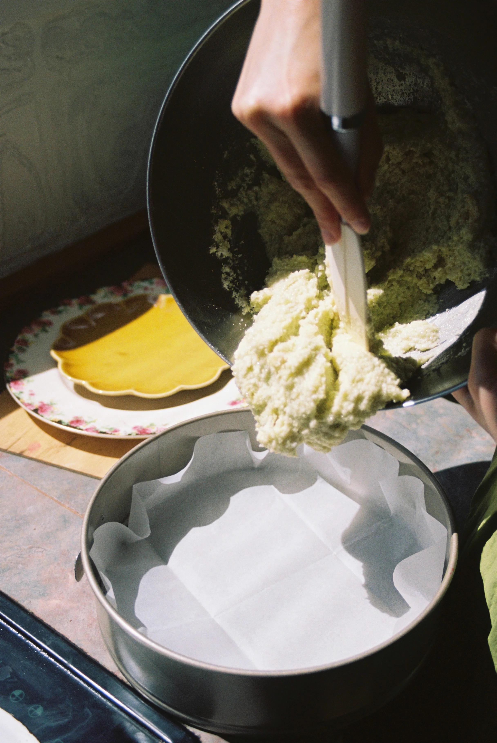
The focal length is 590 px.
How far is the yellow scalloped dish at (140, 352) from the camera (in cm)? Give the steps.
Edge pixels: (51, 349), (228, 366)
Real size: about 25.8 cm
Apparent size = sqrt((228 - 51)^2 + (366 - 349)^2) = 178 px
Distance = focal length * real size / apparent size = 590 * 25.8 / 178 = 85.5 cm
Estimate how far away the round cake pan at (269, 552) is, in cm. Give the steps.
Edge pixels: (82, 561), (457, 561)
Real size: about 26.4 cm
Apparent size = 457 - 82 = 375 px
Distance = focal length * real size / apparent size = 590 * 26.4 / 375 = 41.5 cm
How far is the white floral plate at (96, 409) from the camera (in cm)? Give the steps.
Edge pixels: (6, 387), (237, 387)
Real size: about 30.2 cm
Apparent size = 237 - 6 = 231 px
Distance = focal length * real size / apparent size = 590 * 30.2 / 231 = 77.1 cm
